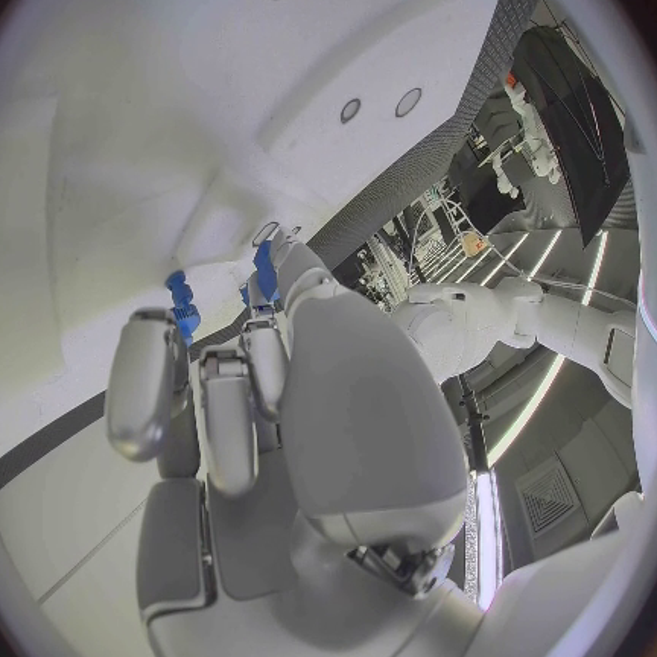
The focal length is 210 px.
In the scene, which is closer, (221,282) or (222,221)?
(222,221)

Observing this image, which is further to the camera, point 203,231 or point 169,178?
point 203,231

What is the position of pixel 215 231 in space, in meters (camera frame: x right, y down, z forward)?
(-0.065, -0.045, 0.103)

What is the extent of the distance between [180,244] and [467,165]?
2.727m

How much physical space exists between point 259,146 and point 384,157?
0.126 metres

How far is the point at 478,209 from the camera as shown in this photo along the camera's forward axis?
7.165ft

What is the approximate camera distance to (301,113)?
6.7 centimetres

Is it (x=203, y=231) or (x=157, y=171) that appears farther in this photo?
(x=203, y=231)

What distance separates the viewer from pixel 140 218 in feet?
0.190

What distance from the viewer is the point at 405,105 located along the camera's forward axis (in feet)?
0.316

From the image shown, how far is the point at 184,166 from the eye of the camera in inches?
2.28

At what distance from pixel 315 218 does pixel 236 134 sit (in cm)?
12.4

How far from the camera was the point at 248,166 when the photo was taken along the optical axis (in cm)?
8.2

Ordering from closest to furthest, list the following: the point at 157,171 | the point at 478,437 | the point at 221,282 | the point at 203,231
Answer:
the point at 157,171 → the point at 203,231 → the point at 221,282 → the point at 478,437

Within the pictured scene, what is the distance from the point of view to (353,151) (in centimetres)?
11.9

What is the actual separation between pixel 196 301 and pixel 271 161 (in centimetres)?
12.8

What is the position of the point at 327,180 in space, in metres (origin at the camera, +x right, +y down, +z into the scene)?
(0.001, -0.087, 0.136)

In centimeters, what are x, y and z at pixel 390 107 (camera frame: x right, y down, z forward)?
(3.9, -10.4, 9.2)

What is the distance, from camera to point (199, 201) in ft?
0.256

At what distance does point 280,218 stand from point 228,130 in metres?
0.081

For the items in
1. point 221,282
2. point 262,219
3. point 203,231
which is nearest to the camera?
point 203,231

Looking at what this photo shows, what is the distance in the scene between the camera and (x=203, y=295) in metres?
0.164

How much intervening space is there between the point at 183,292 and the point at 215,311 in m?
0.119
